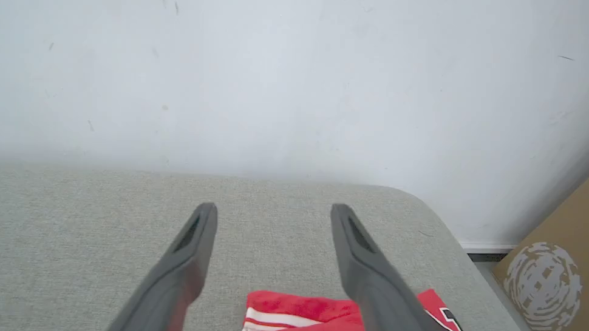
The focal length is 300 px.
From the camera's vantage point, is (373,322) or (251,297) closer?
(373,322)

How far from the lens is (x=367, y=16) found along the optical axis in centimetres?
44.7

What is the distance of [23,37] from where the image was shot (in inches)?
15.38

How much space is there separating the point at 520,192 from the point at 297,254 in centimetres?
67.6

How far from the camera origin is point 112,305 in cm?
24.6

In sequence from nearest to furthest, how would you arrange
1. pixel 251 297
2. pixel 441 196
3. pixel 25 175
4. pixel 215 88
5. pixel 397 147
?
pixel 251 297, pixel 25 175, pixel 215 88, pixel 397 147, pixel 441 196

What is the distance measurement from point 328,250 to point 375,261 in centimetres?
29.0

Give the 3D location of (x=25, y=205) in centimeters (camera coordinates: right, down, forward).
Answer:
(-30.9, 4.6, 31.6)

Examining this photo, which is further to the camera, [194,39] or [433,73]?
[433,73]

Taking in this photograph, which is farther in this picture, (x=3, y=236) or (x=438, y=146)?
(x=438, y=146)

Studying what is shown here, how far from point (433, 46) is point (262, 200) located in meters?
0.36

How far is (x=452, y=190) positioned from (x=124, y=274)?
0.69 meters

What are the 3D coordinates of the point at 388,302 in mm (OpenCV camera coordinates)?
(21, 31, 68)

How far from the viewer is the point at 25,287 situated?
0.24m

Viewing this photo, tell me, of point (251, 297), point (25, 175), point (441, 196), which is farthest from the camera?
point (441, 196)

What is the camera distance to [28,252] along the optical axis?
26.7 centimetres

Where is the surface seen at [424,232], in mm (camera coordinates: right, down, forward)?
(186, 97, 439)

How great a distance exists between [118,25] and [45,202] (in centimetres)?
25.7

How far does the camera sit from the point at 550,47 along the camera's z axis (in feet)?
1.69

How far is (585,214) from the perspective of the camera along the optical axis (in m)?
0.66

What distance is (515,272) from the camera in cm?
78.8

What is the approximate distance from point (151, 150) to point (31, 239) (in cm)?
27.7

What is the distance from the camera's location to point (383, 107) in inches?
21.54
